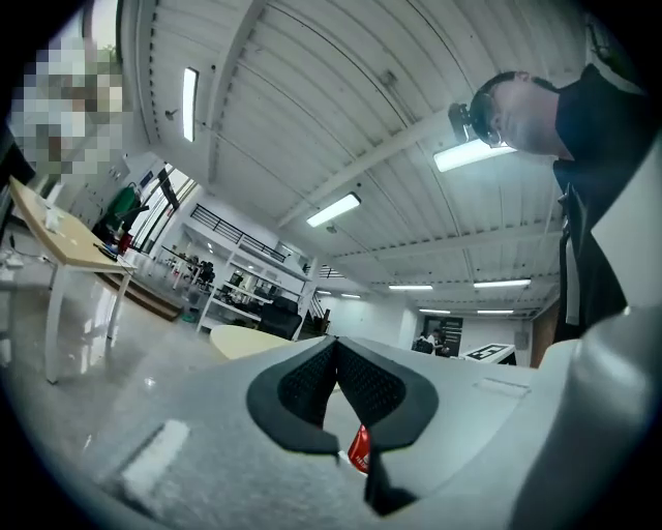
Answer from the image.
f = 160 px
**Can you tell how far the spot at (462, 241) is from the camera?
[A] 2.1 m
[B] 4.0 m
[C] 1.2 m
[D] 7.3 m**
A

**the spot at (385, 248) further than 2 m from cam
[A] Yes
[B] No**
A

**Distance of the spot at (358, 331) from the lens?
[A] 3.0 m
[B] 10.3 m
[C] 5.6 m**
C

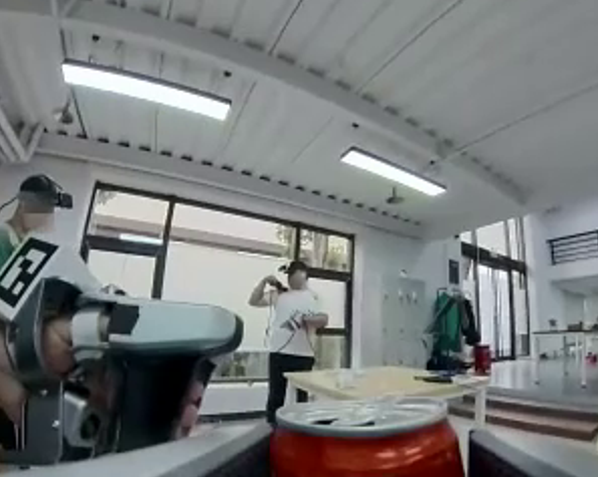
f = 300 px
**Can you tell how far the spot at (288, 157) is from the camera?
[A] 3.5 m
[B] 7.0 m
[C] 4.9 m**
A

**the spot at (530, 65) further than 0.84 m from cam
[A] No
[B] Yes**
B

**Distance of the spot at (588, 131) from the lens?
[A] 3.1 m
[B] 2.0 m
[C] 4.7 m**
B

